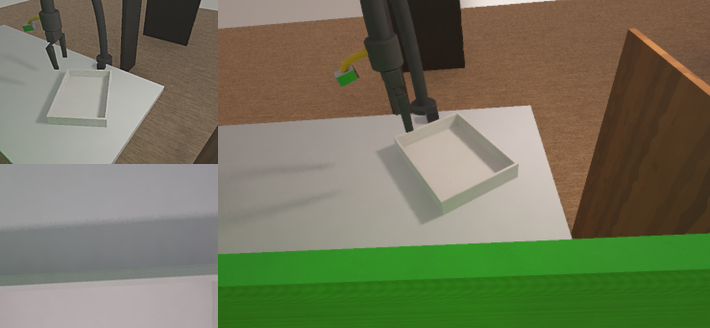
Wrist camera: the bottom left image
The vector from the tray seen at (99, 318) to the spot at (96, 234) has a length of 101mm.
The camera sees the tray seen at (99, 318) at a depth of 288mm.
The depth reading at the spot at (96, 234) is 275mm.
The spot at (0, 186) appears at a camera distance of 279mm.
